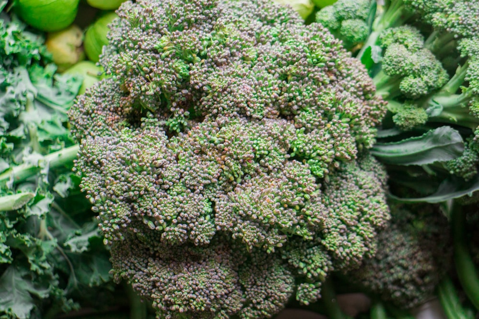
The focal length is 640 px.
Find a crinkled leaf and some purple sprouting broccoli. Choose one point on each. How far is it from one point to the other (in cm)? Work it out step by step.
Crinkled leaf: pixel (421, 148), depth ≈ 38.7 cm
Purple sprouting broccoli: pixel (408, 257), depth ≈ 43.9 cm
Offset in the image plane ≈ 7.5 cm
Depth offset = 43.9 − 38.7 = 5.2 cm
Straight-line distance = √(offset in the image plane² + depth offset²) = √(7.5² + 5.2²) = 9.1 cm
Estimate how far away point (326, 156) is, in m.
0.366
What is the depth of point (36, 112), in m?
0.434
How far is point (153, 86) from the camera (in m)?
0.359
